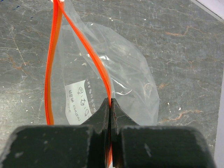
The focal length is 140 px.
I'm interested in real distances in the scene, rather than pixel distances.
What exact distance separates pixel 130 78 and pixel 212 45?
37.7cm

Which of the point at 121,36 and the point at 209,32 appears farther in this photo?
the point at 209,32

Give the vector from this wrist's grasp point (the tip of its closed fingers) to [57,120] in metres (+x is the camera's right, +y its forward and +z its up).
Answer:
(-0.115, 0.142, -0.060)

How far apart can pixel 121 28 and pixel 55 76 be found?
0.693ft

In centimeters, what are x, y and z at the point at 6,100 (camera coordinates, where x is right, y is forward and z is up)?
(-20.5, 26.1, -3.1)

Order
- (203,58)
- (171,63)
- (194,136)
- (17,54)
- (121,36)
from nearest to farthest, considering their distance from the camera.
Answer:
(194,136)
(17,54)
(121,36)
(171,63)
(203,58)

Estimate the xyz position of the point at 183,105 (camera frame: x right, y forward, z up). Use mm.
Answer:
(224, 425, -65)

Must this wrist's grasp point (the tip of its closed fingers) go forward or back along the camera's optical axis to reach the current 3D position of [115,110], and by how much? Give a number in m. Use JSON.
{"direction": "back", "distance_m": 0.043}

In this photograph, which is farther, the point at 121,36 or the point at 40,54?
the point at 121,36

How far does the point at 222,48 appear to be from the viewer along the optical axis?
0.520m

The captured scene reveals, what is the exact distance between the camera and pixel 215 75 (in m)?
0.493

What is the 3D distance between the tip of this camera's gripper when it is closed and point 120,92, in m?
0.193

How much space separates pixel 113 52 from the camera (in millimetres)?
347

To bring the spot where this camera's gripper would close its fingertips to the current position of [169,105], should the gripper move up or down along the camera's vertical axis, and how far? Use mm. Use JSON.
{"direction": "down", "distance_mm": 45}

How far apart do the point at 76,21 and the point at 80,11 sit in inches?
1.14

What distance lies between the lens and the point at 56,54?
0.301m

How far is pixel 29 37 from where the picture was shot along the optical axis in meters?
0.285

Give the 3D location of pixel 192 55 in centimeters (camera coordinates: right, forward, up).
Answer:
(27.1, 45.7, 9.8)

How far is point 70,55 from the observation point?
312 millimetres

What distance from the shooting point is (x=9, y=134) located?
0.259m

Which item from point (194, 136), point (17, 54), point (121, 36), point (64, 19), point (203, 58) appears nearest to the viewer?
point (194, 136)

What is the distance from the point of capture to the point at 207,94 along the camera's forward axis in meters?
0.468

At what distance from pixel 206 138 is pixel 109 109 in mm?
489

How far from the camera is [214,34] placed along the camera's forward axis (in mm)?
510

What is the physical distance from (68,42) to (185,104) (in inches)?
15.20

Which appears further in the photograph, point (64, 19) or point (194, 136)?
point (64, 19)

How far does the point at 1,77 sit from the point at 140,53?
1.065ft
